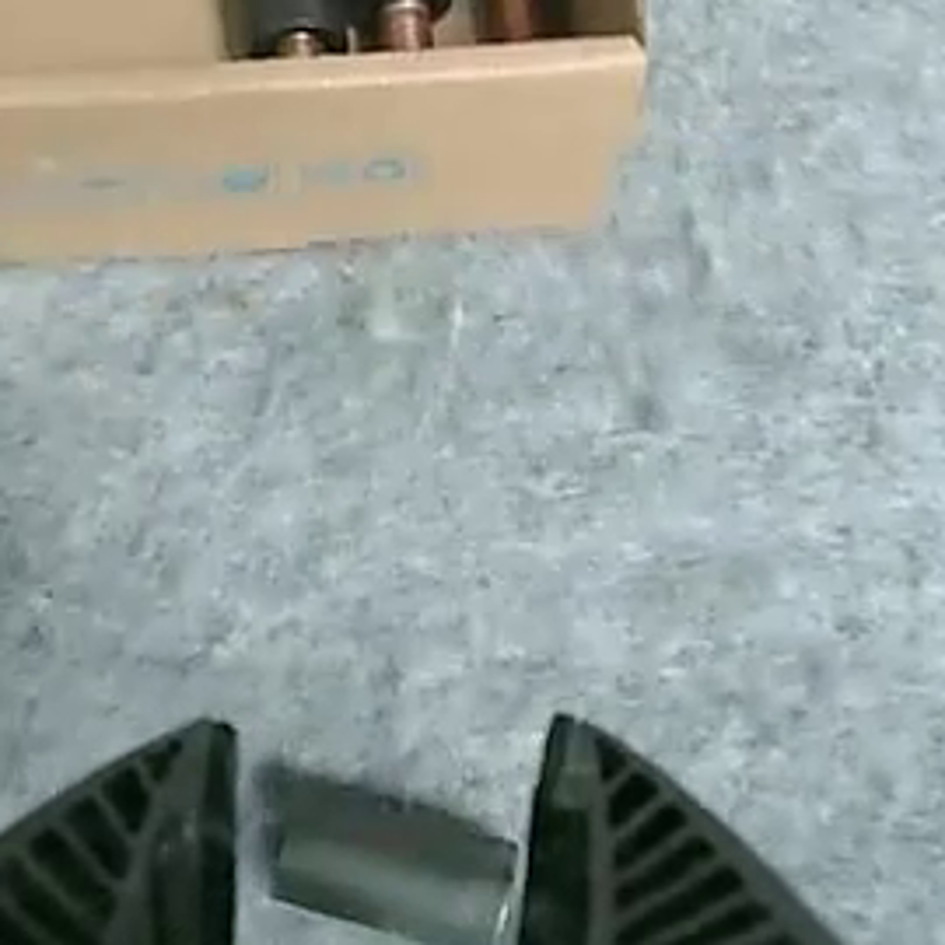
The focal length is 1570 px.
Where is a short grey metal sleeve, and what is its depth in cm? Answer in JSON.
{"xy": [358, 855], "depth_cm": 22.7}
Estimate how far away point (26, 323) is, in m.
0.271
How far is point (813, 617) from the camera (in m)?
0.254
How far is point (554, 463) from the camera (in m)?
0.262
